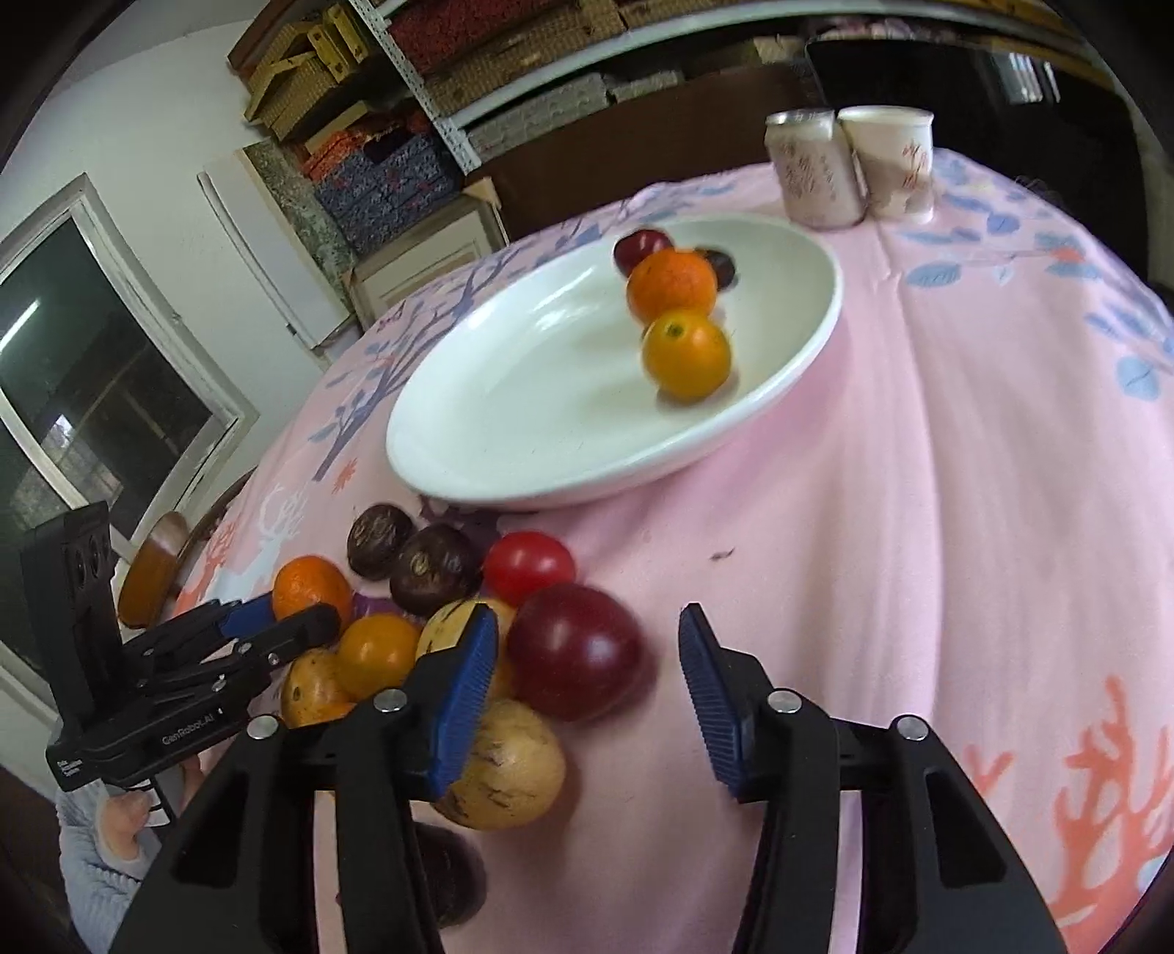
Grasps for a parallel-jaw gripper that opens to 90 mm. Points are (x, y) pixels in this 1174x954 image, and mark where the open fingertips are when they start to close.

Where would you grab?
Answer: [[630, 391], [762, 361]]

